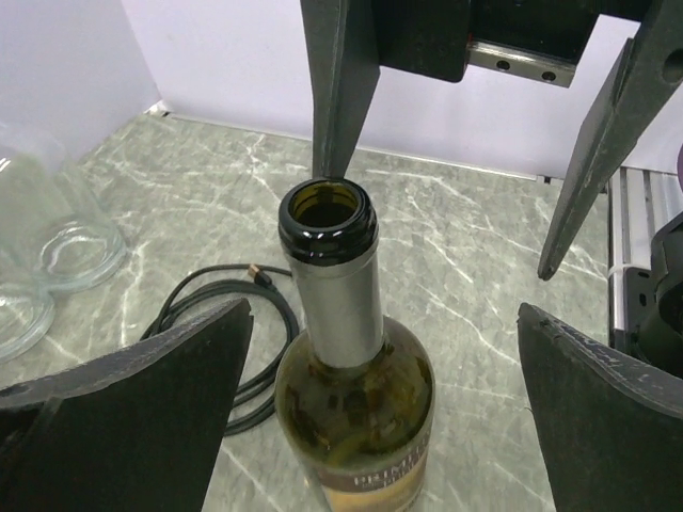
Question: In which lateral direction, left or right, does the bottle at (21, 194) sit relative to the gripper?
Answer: The bottle at (21, 194)? left.

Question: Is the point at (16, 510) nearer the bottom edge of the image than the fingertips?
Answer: Yes.

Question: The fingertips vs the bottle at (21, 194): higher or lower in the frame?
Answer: In the frame, the fingertips appear lower than the bottle at (21, 194).

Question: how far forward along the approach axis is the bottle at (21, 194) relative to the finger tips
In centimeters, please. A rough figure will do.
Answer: 22 centimeters forward.

